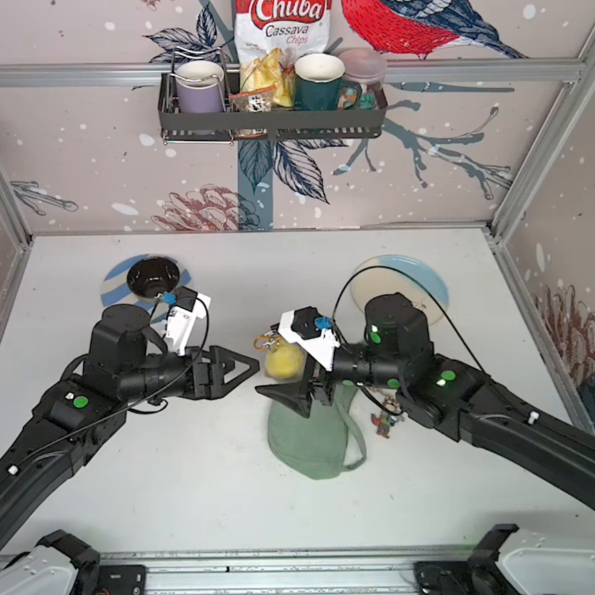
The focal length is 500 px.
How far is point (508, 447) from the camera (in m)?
0.520
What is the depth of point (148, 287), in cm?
109.5
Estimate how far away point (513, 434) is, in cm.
51.0
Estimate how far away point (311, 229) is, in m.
1.285
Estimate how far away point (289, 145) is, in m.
1.133
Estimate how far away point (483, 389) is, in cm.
56.1
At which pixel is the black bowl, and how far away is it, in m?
(147, 271), 1.076 m
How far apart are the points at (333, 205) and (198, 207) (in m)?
0.335
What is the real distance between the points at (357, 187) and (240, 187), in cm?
28.8
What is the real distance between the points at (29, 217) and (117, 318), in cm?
78.5
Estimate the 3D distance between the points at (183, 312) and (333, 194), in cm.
68.9
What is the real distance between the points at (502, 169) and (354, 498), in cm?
83.8
